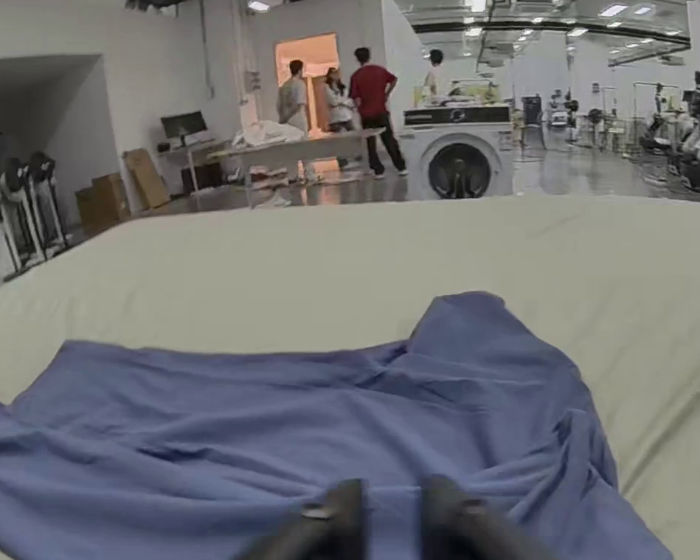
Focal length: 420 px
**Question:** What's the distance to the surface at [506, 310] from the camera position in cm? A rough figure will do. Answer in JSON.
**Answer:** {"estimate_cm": 47}

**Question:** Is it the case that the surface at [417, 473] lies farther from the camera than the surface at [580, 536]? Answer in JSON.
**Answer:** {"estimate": true}

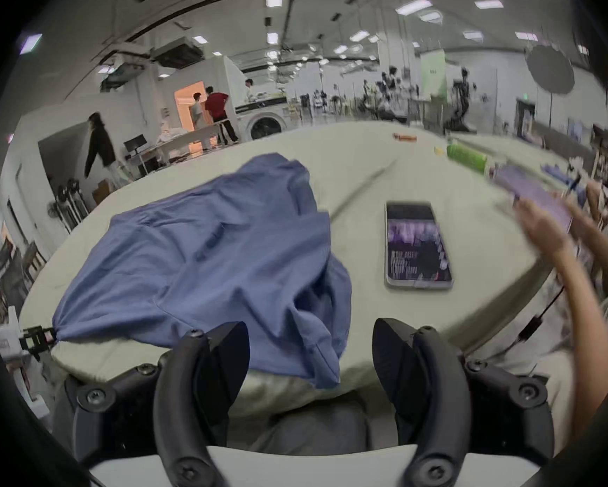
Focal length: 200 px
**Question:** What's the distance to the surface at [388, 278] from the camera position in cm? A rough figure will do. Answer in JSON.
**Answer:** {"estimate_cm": 19}

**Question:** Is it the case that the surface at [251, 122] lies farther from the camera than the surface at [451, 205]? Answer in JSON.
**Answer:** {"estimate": true}

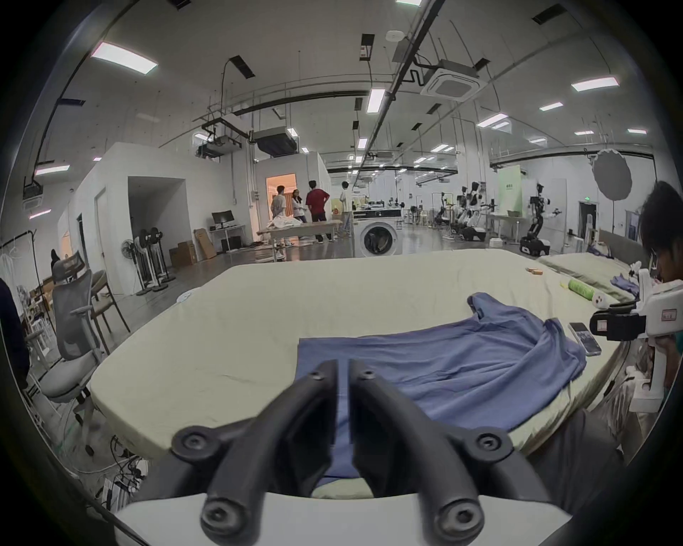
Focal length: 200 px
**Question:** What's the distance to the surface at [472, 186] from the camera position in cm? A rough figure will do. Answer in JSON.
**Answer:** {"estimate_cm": 426}

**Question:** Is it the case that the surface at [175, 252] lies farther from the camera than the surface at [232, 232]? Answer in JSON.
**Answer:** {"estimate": false}

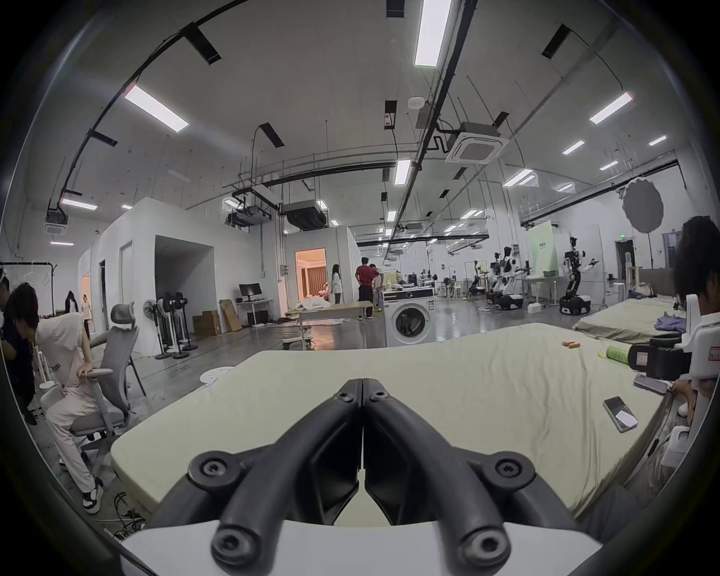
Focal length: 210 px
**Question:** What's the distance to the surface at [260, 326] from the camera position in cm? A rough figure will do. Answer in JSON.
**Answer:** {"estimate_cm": 574}

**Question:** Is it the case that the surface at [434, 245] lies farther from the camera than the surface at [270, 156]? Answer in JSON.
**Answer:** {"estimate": true}

